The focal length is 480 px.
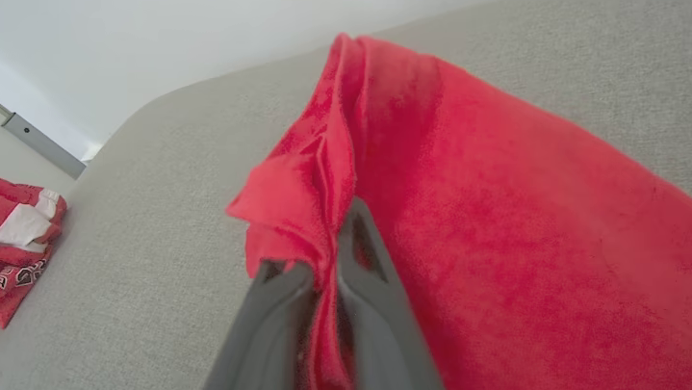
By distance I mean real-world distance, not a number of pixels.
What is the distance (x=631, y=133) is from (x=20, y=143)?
131.2 centimetres

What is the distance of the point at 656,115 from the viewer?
0.741 feet

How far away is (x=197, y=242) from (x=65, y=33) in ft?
2.466

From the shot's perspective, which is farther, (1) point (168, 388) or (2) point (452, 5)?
(2) point (452, 5)

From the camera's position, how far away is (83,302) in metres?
0.406

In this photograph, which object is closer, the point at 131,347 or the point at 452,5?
the point at 131,347

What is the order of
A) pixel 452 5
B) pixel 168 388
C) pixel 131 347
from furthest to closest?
pixel 452 5 > pixel 131 347 > pixel 168 388

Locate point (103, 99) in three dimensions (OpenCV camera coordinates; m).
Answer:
(-0.534, -0.210, 1.037)

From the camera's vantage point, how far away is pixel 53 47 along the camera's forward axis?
3.082 feet

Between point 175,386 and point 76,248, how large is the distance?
0.870 feet

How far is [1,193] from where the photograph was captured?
0.502 meters

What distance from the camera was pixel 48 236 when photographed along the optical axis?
0.505 m

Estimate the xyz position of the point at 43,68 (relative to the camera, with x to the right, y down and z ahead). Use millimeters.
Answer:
(-661, -276, 1025)

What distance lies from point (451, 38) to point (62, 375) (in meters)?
0.404

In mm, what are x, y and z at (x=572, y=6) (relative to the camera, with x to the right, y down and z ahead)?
(152, -128, 320)

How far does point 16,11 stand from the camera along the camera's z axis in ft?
2.895

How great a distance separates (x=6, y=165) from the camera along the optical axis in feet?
3.650

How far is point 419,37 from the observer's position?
397 mm

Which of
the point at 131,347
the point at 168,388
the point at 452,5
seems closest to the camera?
the point at 168,388

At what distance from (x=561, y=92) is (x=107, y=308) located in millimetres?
363

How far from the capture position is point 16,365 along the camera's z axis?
420 mm

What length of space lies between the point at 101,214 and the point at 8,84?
87.2 centimetres
